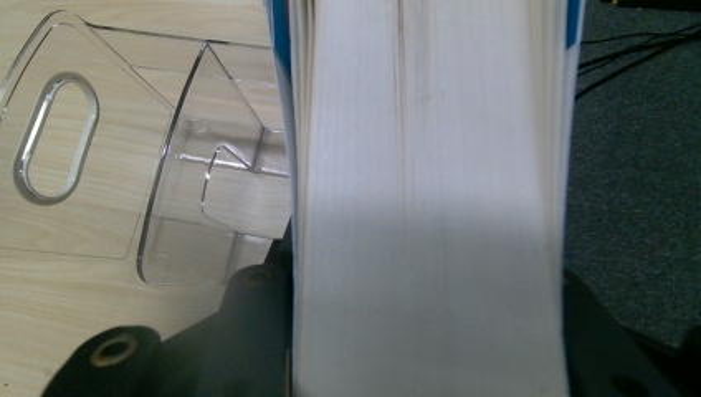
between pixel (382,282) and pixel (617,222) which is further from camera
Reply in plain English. Comparing how far pixel (382,282) and pixel (617,222) are from the camera, the farther is pixel (617,222).
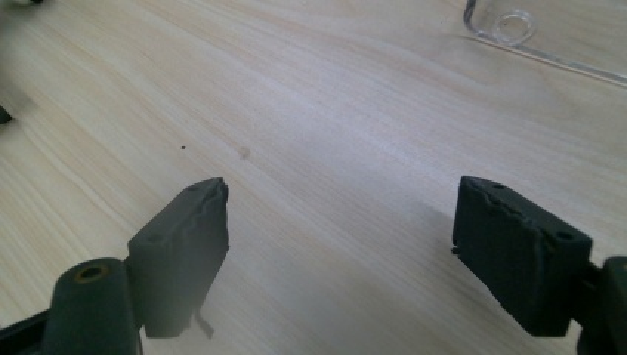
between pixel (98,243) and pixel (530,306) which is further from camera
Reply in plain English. Comparing how far pixel (98,243) and pixel (530,306) are from the camera, the farther is pixel (98,243).
